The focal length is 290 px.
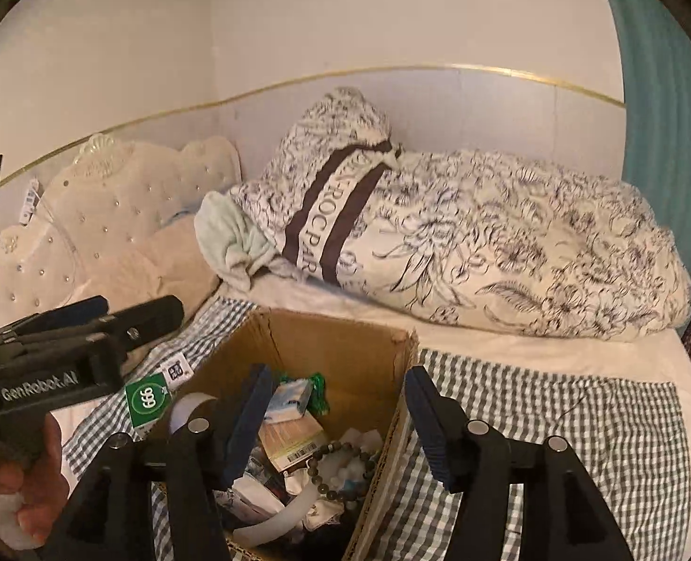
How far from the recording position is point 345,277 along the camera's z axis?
55.8cm

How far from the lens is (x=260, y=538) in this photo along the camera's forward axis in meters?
0.170

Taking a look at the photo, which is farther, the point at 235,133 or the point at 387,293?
the point at 235,133

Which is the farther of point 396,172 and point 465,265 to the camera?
point 396,172

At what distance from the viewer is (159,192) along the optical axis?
1133 mm

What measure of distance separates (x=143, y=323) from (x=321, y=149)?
0.655 metres

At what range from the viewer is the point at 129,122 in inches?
38.05

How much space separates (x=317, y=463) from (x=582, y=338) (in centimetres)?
55.0

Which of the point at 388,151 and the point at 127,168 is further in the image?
the point at 127,168

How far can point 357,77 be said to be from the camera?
1046 millimetres

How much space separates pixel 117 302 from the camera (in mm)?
492

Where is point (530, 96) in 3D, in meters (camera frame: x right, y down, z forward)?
(0.702, -0.708, 0.770)

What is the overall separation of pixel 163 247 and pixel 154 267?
8.3cm

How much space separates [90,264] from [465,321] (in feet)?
4.392

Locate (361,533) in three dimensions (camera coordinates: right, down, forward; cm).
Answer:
(1.3, 18.3, 15.1)

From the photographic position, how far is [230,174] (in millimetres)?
1511

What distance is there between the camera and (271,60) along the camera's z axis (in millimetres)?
1148

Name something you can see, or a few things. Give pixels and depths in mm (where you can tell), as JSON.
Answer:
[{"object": "small white tag", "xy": [177, 370], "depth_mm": 467}, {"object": "dark bead bracelet", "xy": [339, 468]}, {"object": "open cardboard box", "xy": [339, 341], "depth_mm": 364}, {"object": "tissue pack", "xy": [290, 400], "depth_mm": 340}, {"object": "tan booklet", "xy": [292, 438], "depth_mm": 296}]
